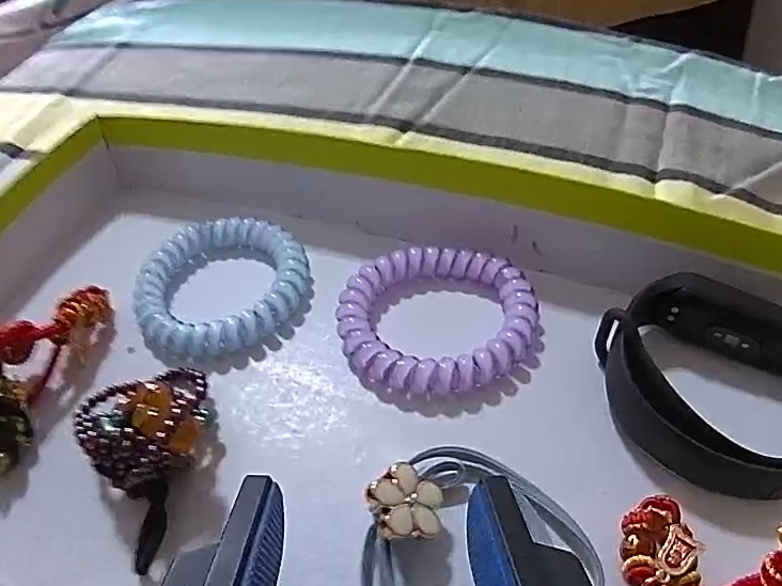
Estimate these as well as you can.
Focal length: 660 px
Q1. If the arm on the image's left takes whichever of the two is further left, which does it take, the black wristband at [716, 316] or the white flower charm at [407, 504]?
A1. The white flower charm.

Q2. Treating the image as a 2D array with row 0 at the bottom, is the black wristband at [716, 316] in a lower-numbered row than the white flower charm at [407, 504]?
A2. No.

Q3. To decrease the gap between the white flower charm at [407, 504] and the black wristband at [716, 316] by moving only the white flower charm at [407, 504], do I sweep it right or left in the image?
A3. Right.

